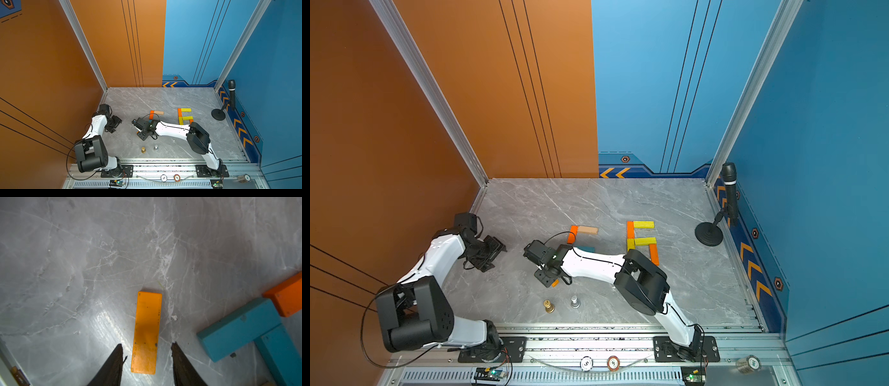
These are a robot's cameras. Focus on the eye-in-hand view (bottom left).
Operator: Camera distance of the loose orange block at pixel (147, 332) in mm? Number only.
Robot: 122
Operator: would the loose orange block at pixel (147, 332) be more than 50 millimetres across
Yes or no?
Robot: No
